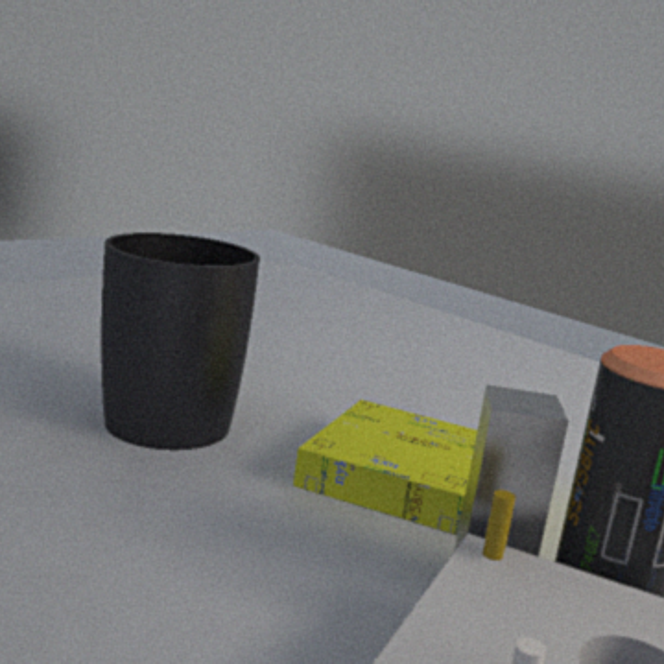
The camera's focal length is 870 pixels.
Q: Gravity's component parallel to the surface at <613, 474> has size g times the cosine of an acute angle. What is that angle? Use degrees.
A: 0°
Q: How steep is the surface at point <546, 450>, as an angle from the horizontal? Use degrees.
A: 90°
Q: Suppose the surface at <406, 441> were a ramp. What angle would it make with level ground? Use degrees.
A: 0°
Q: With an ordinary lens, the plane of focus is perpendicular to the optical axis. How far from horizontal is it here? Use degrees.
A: 74°
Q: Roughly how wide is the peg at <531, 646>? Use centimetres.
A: 1.0 centimetres
